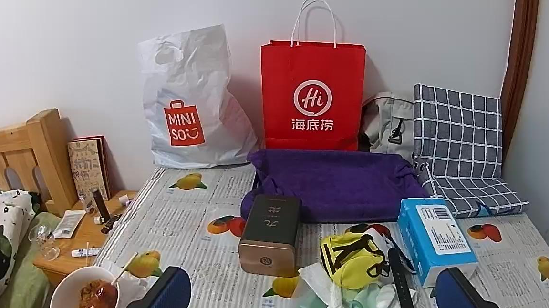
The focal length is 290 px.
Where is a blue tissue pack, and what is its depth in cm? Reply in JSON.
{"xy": [436, 243], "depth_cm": 41.2}
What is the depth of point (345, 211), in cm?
51.3
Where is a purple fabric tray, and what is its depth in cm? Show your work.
Location: (338, 187)
Edges: (256, 184), (423, 189)
Apparent size = sqrt((423 - 256)**2 + (189 - 184)**2) = 167 px
Real size ~ 34.5 cm
Distance from the camera = focal length * real size / apparent size = 290 * 34.5 / 167 = 59.9 cm
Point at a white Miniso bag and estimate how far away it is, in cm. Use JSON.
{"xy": [198, 124], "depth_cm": 56.4}
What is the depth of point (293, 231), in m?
0.421
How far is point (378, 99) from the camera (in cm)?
67.1
